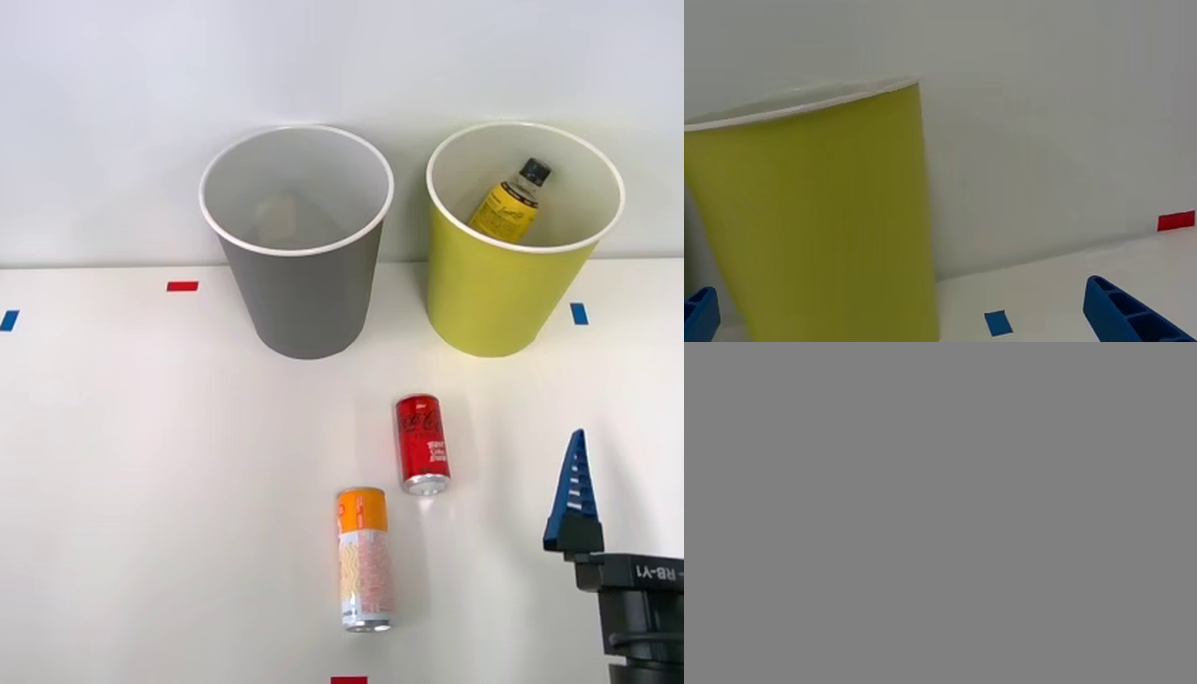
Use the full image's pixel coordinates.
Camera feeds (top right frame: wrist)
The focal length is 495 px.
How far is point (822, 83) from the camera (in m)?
0.48
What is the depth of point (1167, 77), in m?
0.52
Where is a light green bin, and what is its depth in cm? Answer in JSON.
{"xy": [816, 252], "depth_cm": 33.8}
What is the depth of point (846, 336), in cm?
35.8
